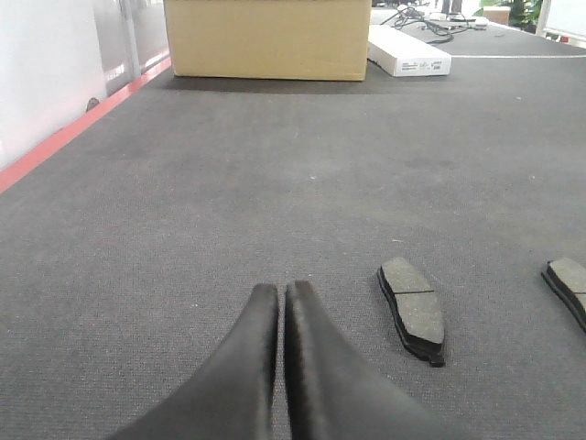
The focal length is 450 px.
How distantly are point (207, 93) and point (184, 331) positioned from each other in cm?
70.4

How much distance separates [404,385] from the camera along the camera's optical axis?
29.2cm

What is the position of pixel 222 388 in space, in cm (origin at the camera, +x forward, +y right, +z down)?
(7.5, -1.0, 3.1)

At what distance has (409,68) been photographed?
1.086 meters

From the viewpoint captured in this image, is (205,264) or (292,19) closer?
(205,264)

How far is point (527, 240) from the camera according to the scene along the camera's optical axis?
17.38 inches

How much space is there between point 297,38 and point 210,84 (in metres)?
0.223

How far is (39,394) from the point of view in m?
0.286

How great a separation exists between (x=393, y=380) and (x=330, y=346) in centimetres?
23.3

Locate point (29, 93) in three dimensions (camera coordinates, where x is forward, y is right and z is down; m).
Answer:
(0.718, -0.398, -0.169)

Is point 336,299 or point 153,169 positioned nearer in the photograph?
point 336,299

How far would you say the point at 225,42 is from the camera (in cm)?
103.4

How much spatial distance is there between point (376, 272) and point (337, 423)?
0.341 metres

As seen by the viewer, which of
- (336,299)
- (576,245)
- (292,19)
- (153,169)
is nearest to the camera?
(336,299)

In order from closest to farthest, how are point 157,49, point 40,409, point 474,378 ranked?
point 40,409, point 474,378, point 157,49

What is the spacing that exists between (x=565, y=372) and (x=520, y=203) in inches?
9.86

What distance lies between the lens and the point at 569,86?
3.307 ft

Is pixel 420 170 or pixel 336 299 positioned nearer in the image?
pixel 336 299

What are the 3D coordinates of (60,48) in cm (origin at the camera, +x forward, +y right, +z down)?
(81.3, -39.6, -27.4)

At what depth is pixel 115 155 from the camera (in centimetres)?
64.0

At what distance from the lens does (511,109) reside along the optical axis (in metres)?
0.841

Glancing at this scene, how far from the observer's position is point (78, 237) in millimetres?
446

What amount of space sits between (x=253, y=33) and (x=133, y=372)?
0.871 metres
